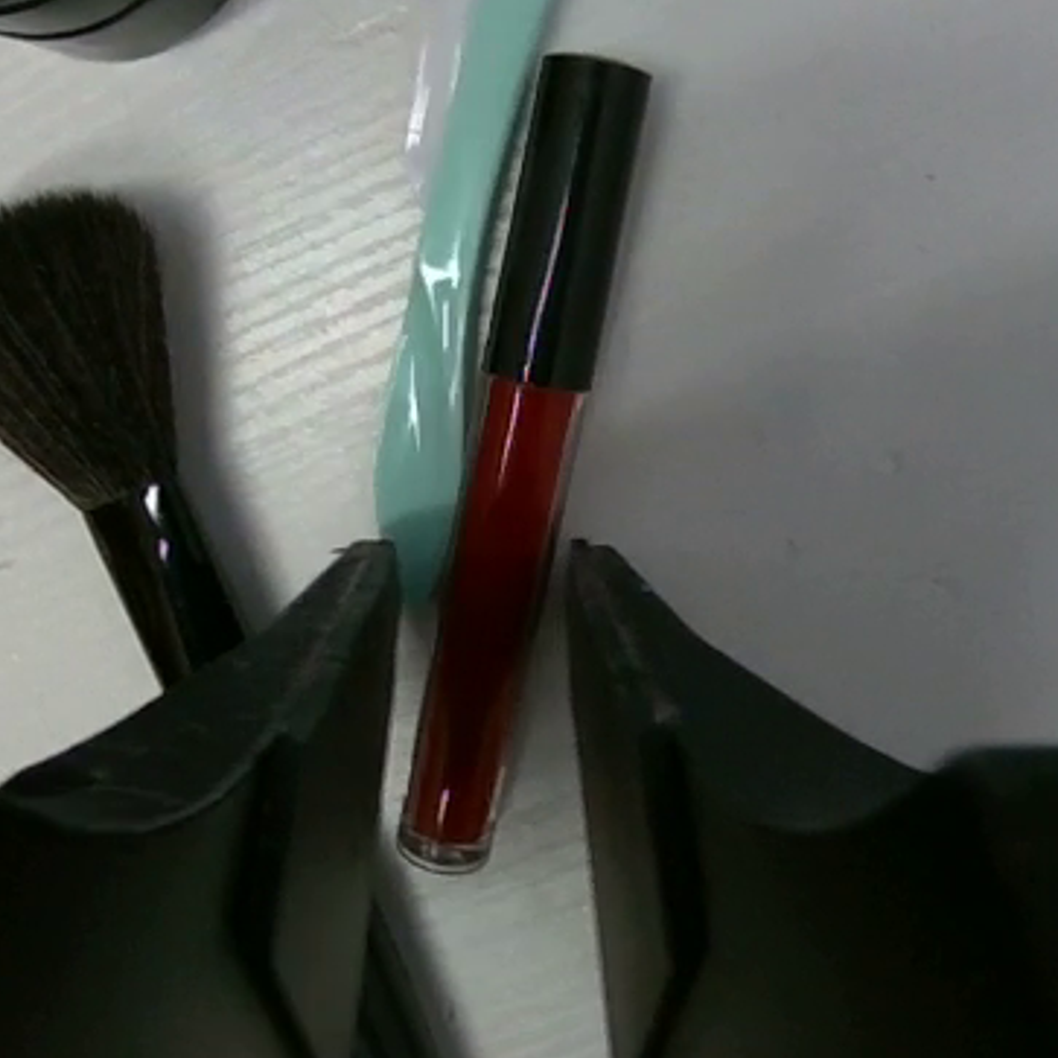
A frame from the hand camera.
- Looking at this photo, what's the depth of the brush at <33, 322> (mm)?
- It's 147 millimeters away.
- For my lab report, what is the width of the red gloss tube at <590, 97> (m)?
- It measures about 0.012 meters.
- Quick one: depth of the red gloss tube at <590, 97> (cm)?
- Approximately 13.4 centimeters.
